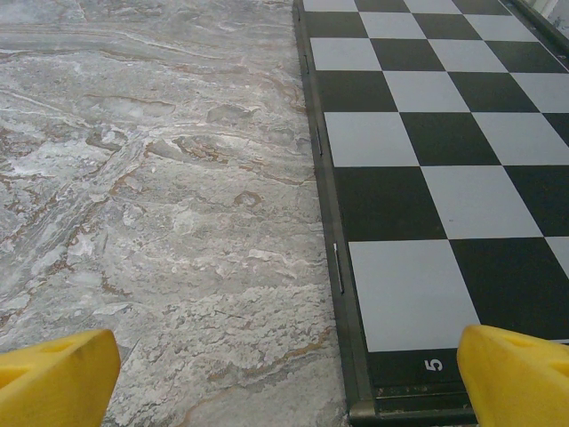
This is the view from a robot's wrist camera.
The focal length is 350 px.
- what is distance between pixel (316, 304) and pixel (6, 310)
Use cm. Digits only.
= 13.8
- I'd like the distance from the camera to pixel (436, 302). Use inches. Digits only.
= 4.7
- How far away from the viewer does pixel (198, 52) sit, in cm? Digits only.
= 29.0
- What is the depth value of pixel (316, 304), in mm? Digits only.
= 160
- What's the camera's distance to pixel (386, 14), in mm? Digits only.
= 255
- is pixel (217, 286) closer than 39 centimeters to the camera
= yes
